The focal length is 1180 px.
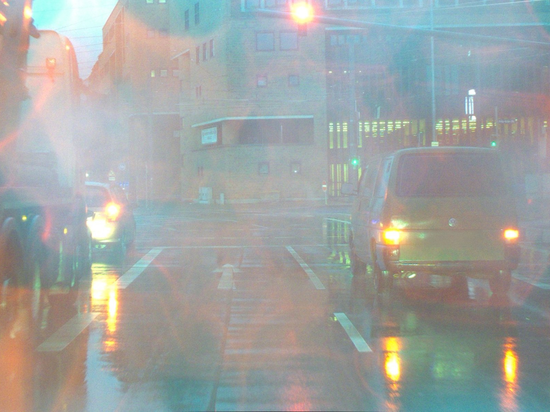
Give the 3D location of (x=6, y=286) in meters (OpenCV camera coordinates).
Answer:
(-1.93, 0.57, 8.46)

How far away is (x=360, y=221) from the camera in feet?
47.8

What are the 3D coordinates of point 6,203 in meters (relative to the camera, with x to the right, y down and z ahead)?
(-1.99, -0.02, 8.72)

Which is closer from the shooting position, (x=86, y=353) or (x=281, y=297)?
(x=86, y=353)

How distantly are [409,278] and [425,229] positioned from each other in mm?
647

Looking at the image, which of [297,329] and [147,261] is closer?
[297,329]

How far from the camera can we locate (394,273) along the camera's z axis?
1452 centimetres

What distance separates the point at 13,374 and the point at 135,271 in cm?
1541

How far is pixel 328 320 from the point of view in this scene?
47.0ft

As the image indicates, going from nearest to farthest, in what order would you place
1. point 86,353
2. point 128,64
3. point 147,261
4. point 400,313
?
point 86,353, point 128,64, point 400,313, point 147,261

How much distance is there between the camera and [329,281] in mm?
14439

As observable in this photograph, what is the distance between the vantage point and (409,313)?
47.6 ft

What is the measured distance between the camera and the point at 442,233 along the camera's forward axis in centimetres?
1446

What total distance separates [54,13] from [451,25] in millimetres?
28192

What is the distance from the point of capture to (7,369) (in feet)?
27.3

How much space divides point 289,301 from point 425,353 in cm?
178

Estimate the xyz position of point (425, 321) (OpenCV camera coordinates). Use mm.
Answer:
(1847, 1411, 14429)

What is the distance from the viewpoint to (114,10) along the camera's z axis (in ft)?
30.0

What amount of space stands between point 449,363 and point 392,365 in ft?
2.27

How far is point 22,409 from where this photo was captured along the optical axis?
8133 millimetres

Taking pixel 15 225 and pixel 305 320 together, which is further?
pixel 305 320

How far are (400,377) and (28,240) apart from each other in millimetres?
7167

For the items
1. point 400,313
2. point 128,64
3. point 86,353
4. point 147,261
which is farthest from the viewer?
point 147,261
